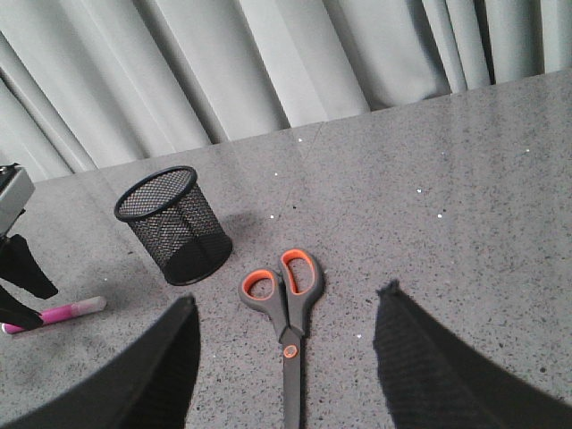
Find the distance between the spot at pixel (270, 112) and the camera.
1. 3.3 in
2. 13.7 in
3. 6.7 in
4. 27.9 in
4. 27.9 in
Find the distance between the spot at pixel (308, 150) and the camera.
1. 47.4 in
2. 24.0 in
2. 24.0 in
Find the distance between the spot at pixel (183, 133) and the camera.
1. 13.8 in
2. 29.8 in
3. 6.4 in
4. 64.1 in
2. 29.8 in
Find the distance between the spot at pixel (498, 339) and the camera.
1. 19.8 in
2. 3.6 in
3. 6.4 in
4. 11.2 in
4. 11.2 in
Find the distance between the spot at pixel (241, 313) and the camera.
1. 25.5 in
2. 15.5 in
2. 15.5 in
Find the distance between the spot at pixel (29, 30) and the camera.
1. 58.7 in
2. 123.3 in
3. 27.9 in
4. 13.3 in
3. 27.9 in
